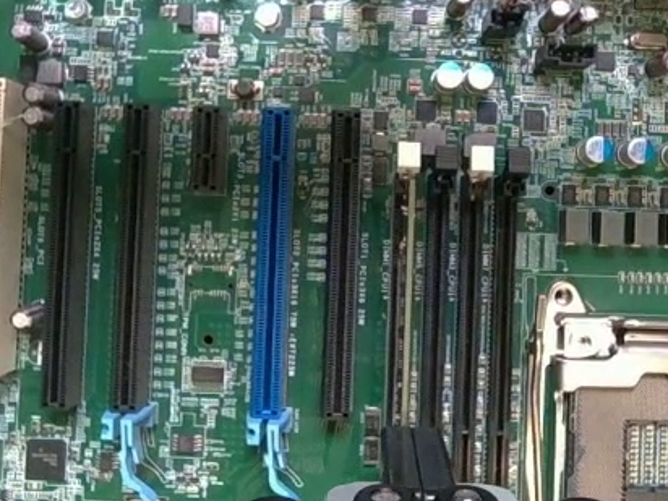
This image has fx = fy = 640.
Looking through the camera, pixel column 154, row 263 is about 19.6 cm away.
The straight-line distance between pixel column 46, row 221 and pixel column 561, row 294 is 15.8 cm.
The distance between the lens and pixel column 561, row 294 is 19.3 cm.
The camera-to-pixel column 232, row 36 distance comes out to 19.4 cm.
